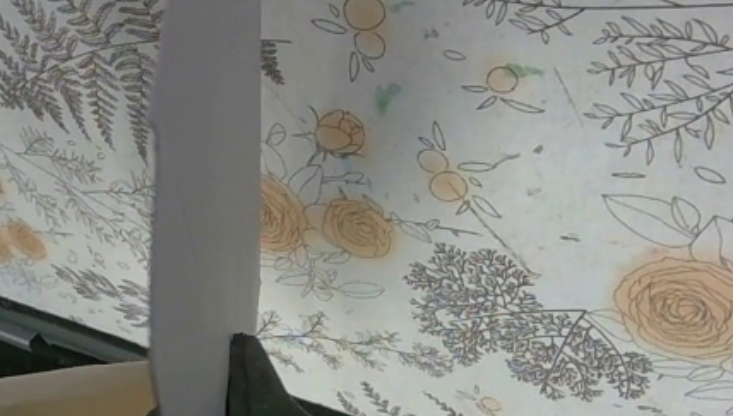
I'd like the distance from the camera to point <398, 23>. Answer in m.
0.217
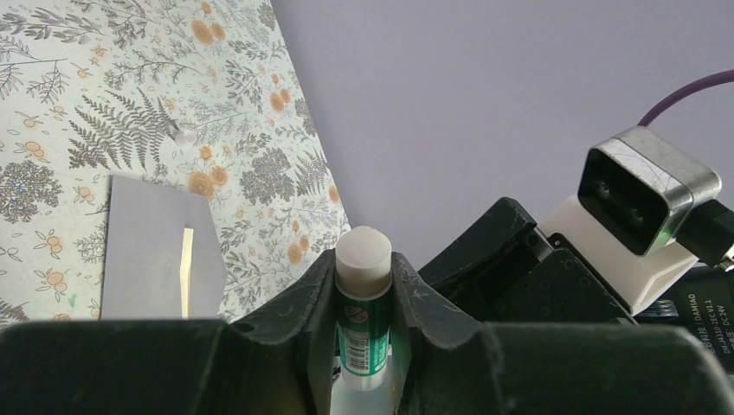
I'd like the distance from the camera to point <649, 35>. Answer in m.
0.616
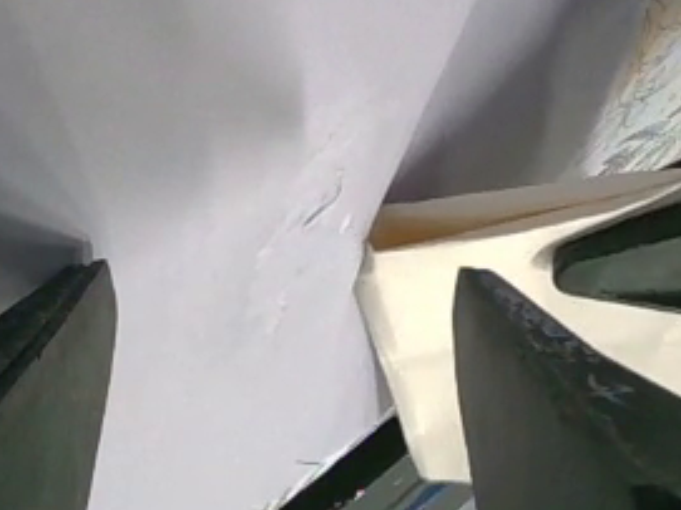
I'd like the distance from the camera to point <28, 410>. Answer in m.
0.103
